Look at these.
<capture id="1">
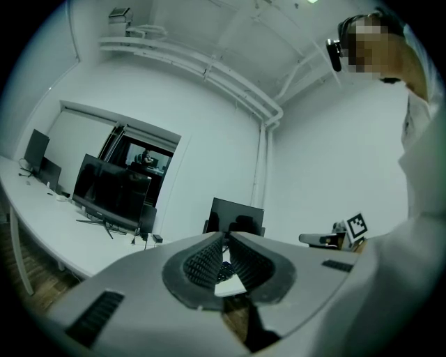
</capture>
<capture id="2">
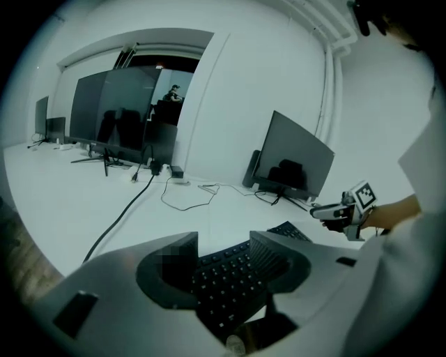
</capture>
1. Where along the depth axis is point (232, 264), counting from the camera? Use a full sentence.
From the viewpoint of this photo, point (232, 264) is 0.5 feet away.
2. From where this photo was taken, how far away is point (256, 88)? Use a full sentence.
In this image, the depth of point (256, 88) is roughly 1.9 feet.
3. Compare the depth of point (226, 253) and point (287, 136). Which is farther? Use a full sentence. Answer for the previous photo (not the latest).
Of point (226, 253) and point (287, 136), the one with the larger depth is point (287, 136).
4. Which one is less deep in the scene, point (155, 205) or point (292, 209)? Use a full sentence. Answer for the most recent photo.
Of point (155, 205) and point (292, 209), the lower depth value goes to point (155, 205).
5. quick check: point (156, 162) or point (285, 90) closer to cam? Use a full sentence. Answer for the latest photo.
Depth-wise, of point (156, 162) and point (285, 90), the nearer is point (156, 162).
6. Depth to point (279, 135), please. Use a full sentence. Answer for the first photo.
Point (279, 135) lies at roughly 5.8 feet from the camera.
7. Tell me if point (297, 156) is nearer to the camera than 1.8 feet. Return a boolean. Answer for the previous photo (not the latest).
false
